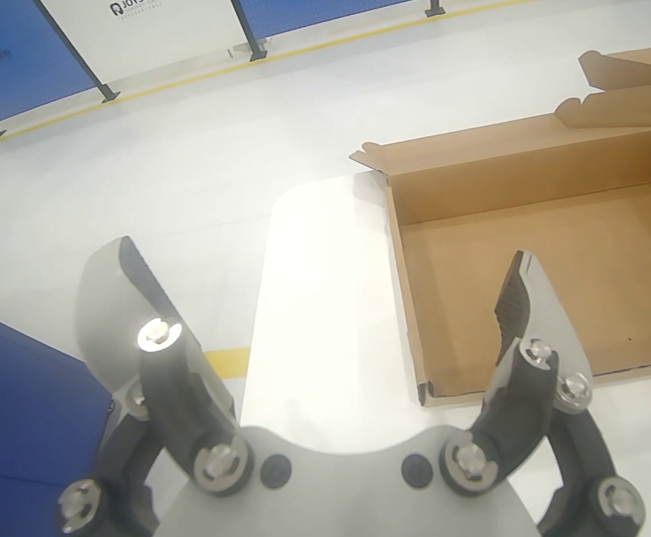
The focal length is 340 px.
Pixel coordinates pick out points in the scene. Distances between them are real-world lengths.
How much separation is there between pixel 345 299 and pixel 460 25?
2.780 meters

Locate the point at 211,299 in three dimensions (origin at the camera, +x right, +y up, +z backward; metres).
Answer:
(-0.455, -0.121, -1.385)

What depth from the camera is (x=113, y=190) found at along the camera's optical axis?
2049mm

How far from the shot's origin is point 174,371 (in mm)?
82

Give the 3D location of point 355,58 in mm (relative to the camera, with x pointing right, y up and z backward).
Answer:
(216, 1537, -2300)

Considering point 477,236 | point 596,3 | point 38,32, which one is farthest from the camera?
point 38,32

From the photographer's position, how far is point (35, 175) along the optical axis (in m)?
2.467

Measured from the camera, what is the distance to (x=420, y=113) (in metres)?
1.728

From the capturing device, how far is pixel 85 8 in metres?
2.453

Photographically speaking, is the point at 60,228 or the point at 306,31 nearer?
the point at 60,228

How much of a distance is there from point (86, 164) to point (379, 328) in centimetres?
276.0

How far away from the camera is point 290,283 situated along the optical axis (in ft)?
1.315

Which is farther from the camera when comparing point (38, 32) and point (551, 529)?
point (38, 32)

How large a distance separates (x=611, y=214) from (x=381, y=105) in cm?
178.1

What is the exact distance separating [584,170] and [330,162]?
144.1 cm

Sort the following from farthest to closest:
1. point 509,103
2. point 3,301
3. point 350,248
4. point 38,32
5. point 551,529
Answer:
point 38,32, point 3,301, point 509,103, point 350,248, point 551,529

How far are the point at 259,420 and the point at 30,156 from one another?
11.569 feet

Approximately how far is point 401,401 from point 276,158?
1.717 meters

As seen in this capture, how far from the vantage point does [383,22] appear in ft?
8.361

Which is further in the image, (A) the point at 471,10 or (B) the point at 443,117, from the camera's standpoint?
(A) the point at 471,10

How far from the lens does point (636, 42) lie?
63.02 inches

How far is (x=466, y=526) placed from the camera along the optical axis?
0.187 feet

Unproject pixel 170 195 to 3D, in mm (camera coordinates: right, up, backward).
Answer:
(-854, 404, -1866)
